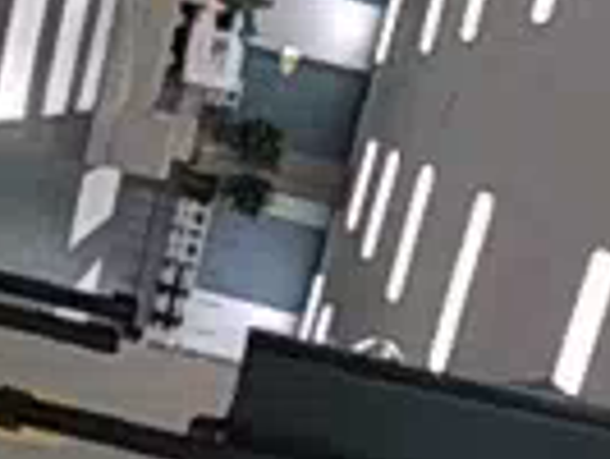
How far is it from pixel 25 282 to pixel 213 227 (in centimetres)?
809.2

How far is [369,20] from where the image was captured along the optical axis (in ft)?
35.078

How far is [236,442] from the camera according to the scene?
162.6cm

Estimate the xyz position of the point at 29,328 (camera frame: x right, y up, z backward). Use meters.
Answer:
(-0.657, -0.235, -2.307)

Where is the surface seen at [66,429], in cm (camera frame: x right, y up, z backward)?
(-38.8, -32.3, -156.8)

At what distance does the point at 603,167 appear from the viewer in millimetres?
4689

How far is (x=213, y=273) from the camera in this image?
10785mm

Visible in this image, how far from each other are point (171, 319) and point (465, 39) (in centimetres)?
440.1

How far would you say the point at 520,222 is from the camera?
18.774ft

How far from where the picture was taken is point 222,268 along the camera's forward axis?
10.784 m

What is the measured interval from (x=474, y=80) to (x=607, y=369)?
13.471 feet

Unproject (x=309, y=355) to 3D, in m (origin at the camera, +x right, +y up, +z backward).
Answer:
(0.004, -0.219, -1.713)

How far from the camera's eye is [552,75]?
5.879 m

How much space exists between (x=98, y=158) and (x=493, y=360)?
3029 millimetres

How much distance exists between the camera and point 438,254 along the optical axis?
24.563 feet

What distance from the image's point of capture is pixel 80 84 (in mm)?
5757
